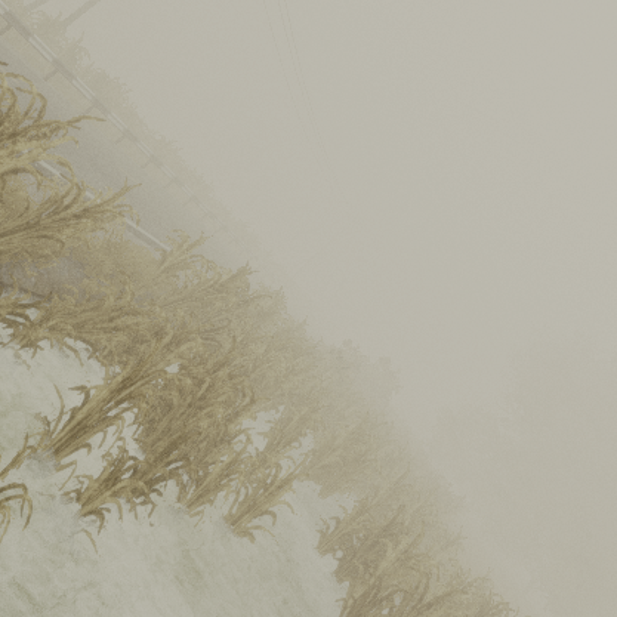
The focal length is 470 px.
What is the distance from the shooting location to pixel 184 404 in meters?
6.18

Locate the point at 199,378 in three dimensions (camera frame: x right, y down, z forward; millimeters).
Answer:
(-1380, 823, 6081)

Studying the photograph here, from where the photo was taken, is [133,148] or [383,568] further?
[133,148]

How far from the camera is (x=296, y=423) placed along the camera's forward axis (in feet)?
33.5

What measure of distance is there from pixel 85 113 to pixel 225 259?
8.64 meters

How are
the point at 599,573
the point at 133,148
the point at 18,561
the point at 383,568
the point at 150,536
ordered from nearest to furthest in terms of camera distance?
the point at 18,561
the point at 150,536
the point at 383,568
the point at 133,148
the point at 599,573

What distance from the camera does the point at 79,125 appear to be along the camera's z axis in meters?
13.7

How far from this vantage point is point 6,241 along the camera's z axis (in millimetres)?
5234

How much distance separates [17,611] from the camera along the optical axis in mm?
4060

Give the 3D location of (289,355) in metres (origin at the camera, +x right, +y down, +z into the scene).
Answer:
(-0.47, 1.03, 11.40)

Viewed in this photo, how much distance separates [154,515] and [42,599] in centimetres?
192

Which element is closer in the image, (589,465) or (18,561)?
(18,561)

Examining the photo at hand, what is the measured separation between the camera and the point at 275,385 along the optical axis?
1055 cm

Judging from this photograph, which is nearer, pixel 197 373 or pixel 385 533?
pixel 197 373

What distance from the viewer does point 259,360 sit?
9.98 metres

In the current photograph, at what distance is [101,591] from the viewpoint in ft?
15.9

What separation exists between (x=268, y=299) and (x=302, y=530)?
6.12 meters

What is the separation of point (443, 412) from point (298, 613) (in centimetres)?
3496

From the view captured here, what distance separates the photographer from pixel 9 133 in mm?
4149

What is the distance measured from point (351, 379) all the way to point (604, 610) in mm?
24209

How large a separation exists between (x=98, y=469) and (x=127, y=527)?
2.45ft

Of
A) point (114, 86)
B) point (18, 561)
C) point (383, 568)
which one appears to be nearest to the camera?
point (18, 561)
